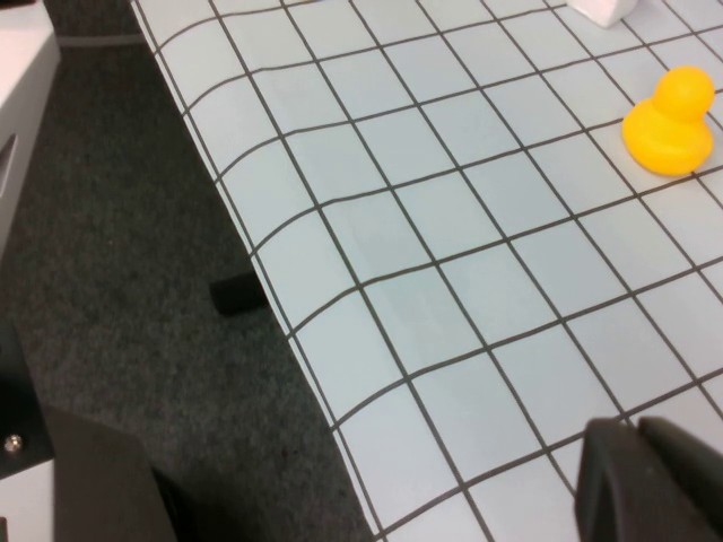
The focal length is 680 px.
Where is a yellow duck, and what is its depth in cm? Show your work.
Position in the image: (672, 123)
Edge pixels: (649, 97), (709, 153)
Size in pixels = √((709 - 649)² + (153 - 97)²) = 82 px
True size ≈ 4.2 cm
Depth = focal length × true size / size in pixels = 680 × 4.2 / 82 = 34.8 cm
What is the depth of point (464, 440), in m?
0.276
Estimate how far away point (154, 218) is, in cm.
111.2
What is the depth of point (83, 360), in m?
0.976
